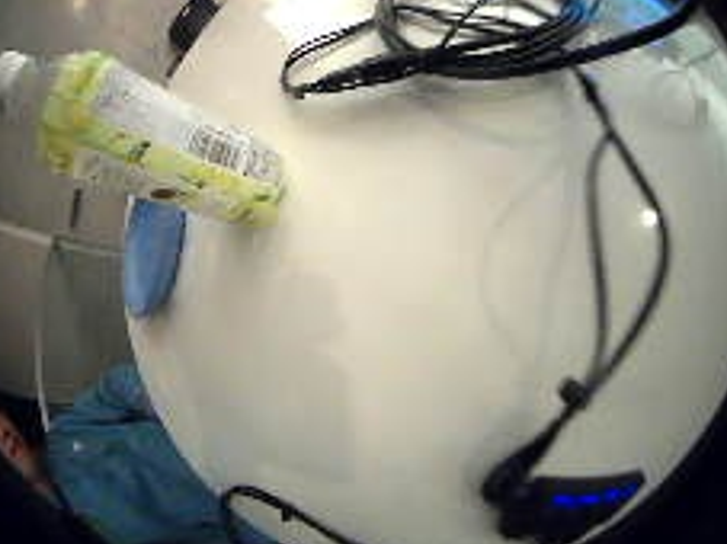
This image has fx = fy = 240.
Which has the larger depth value, the spot at x=315, y=356 or the spot at x=446, y=206?
A: the spot at x=446, y=206
B: the spot at x=315, y=356
Answer: B
how far apart the spot at x=228, y=356 and the spot at x=225, y=334
Answer in mm.
Answer: 20 mm
Find the depth of the spot at x=465, y=155.
A: 62 mm
B: 34 mm
C: 18 mm
D: 114 mm
Answer: D
Compute the depth difference, the spot at x=225, y=334 minus the spot at x=424, y=228.
A: 34 mm
B: 69 mm
C: 99 mm
D: 48 mm
Answer: B
I'd like to know the distance between the spot at x=424, y=228 and the spot at x=315, y=356.
A: 102 mm
B: 71 mm
Answer: A
Is the spot at x=456, y=104 more than 200 mm from where the picture was taken?
A: Yes
B: No
Answer: B
